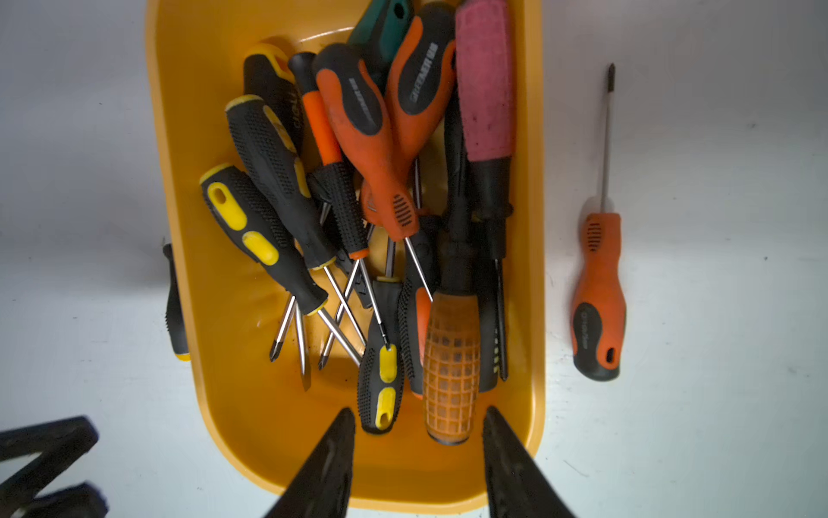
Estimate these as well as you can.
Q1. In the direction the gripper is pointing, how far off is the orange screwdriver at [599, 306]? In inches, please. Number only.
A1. 2.4

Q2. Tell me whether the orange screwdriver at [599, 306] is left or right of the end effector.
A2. right

